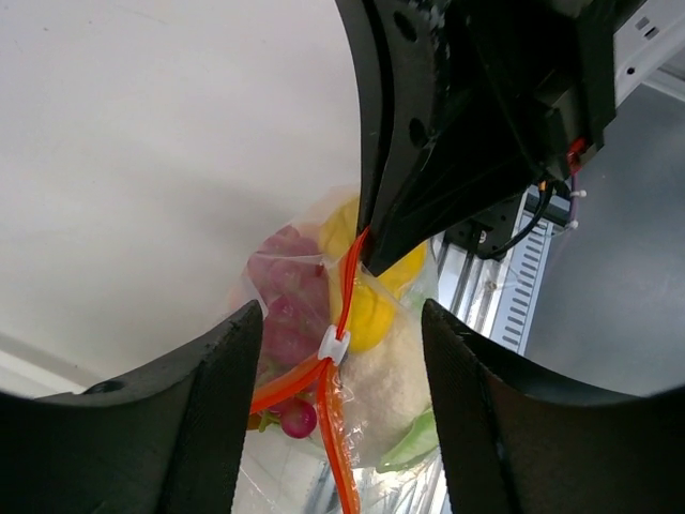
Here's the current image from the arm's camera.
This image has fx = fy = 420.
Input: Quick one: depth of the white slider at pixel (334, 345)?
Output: 175 mm or so.
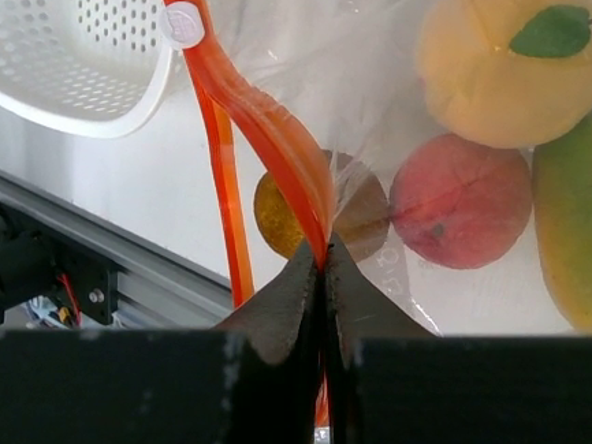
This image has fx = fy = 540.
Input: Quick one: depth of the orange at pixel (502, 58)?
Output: 232 mm or so.
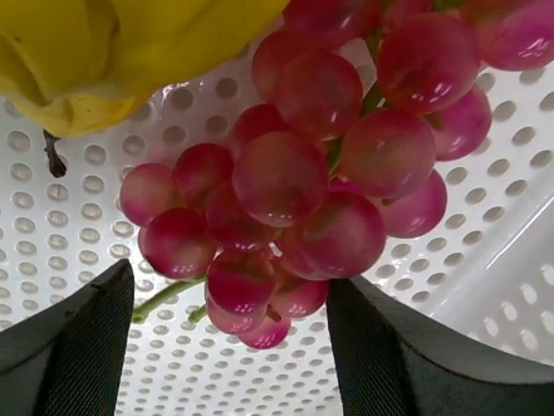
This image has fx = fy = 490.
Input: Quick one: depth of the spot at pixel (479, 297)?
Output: 187 mm or so.
